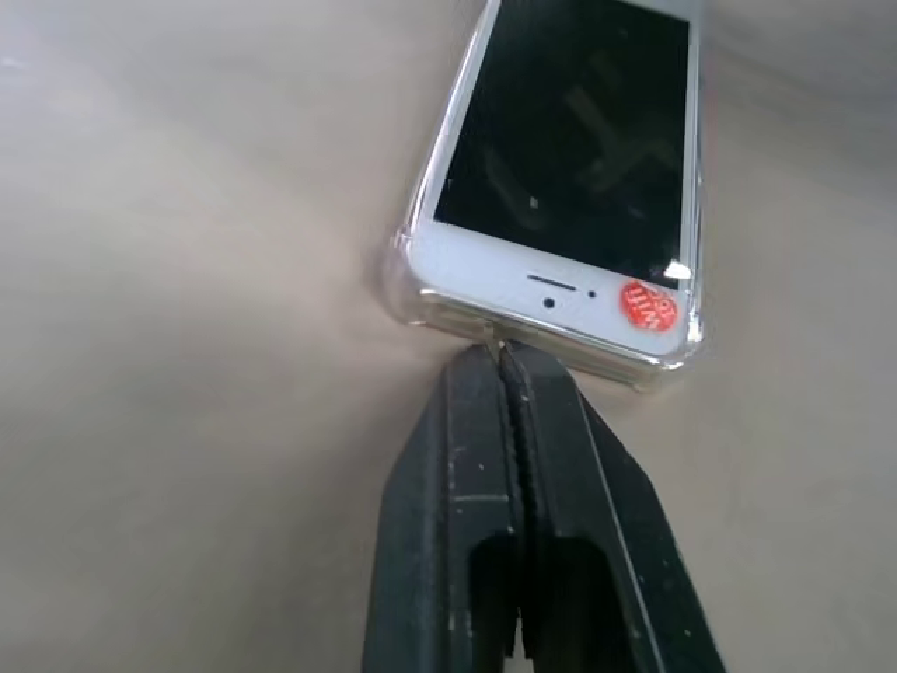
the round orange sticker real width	0.011 m
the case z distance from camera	0.104 m
